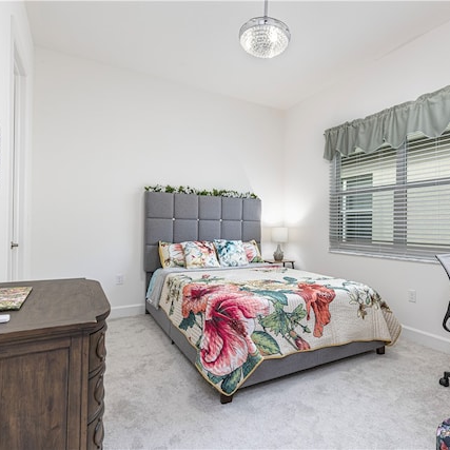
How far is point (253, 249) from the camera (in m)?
4.055
